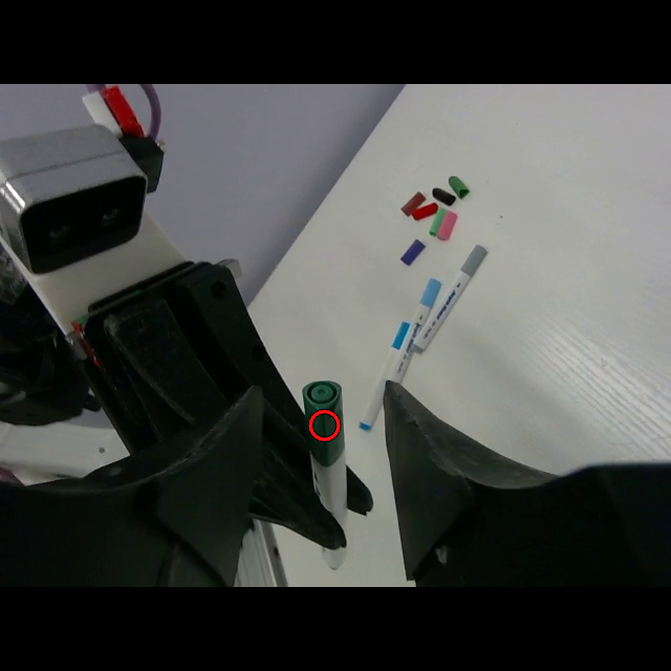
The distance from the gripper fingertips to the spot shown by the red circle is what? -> 1.2 cm
